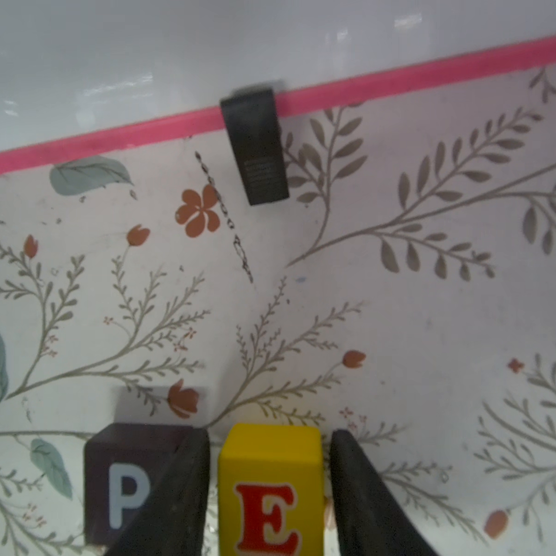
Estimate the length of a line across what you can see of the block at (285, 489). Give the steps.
Actual size ≈ 2.8 cm
Opposite edges: (218, 489), (323, 489)
Size in pixels = 323 - 218 = 105 px
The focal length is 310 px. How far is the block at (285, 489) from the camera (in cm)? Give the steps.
Distance from the camera = focal length · actual size / size in pixels = 310 · 2.8 / 105 = 8.3 cm
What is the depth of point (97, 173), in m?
0.11
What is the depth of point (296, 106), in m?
0.08
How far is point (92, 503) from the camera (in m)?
0.10
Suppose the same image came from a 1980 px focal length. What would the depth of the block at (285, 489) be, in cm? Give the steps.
Distance from the camera = focal length · actual size / size in pixels = 1980 · 2.8 / 105 = 52.8 cm
